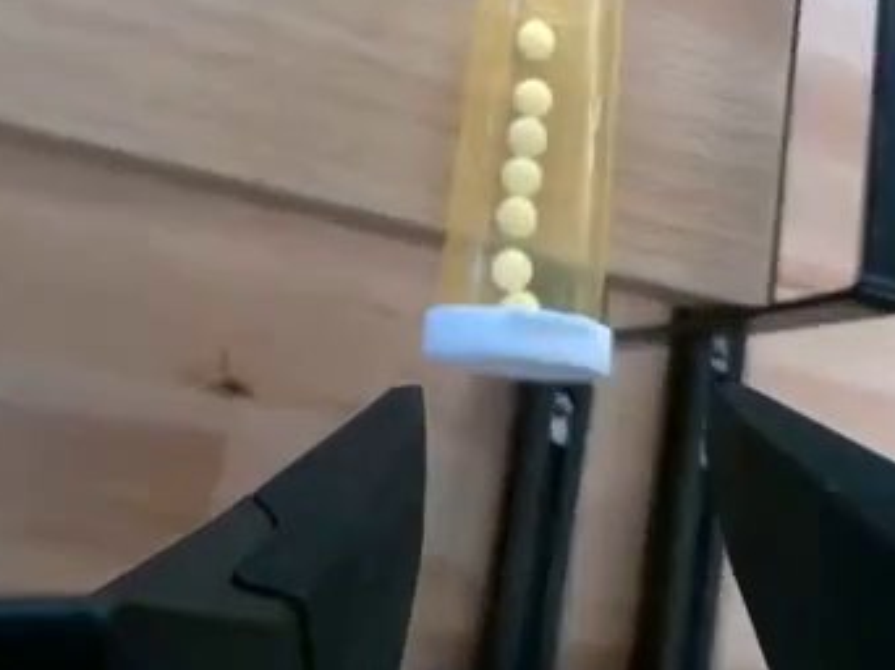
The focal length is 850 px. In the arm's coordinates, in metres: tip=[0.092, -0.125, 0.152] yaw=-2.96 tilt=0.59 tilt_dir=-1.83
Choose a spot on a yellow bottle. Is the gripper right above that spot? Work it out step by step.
Yellow bottle: pixel (516, 325)
Where the gripper would land: (386, 415)
Offset right in the image ≈ -0.006 m, ignoring height (the point only appears right of the landing spot because of the viewpoint)
Offset up in the image ≈ 0.012 m
Image right, in the arm's axes = (cos(yaw), sin(yaw)) = (cos(-2.96), sin(-2.96)) = (-0.984, -0.181)
Image up, in the arm's axes = (-sin(yaw), cos(yaw)) = (0.181, -0.984)
Move = offset right * image right + offset up * image up = -0.006 * (-0.984, -0.181) + 0.012 * (0.181, -0.984) = (0.008, -0.011) m
Goal = tip + move = (0.092, -0.125) + (0.008, -0.011) = (0.100, -0.136) m
Distance to move = sqrt(0.008^2 + (-0.011)^2) = 0.014 m
Lined up (within 0.02 m)? 0.014 < 0.02, so yes
